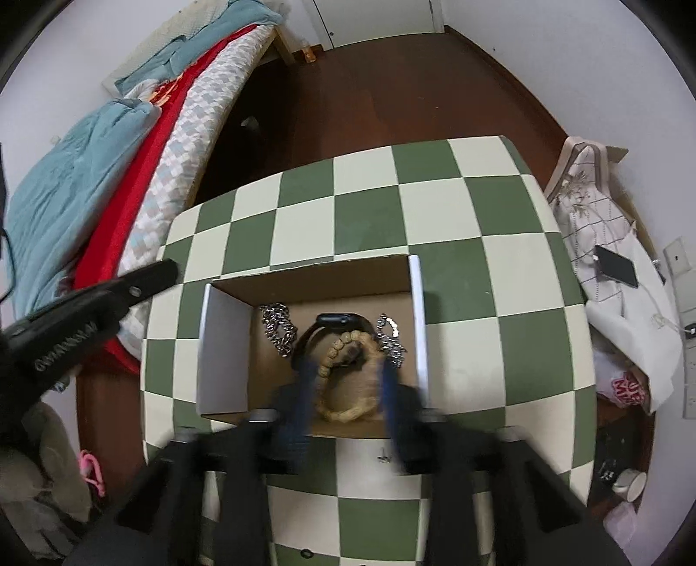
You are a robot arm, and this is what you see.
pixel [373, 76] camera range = 42.5 inches
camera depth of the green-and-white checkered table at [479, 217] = 9.6 inches
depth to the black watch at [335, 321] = 8.6 inches
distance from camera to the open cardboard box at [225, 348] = 9.0 inches
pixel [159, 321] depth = 12.8 inches
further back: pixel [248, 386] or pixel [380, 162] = pixel [380, 162]
